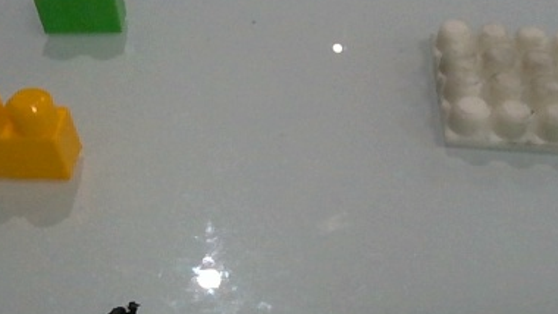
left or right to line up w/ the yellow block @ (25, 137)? For the yellow block @ (25, 137), it's left.
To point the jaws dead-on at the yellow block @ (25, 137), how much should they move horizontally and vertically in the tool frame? Move 178 millimeters to the left and 87 millimeters down.
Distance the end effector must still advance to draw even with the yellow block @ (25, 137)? 238 millimeters ahead.
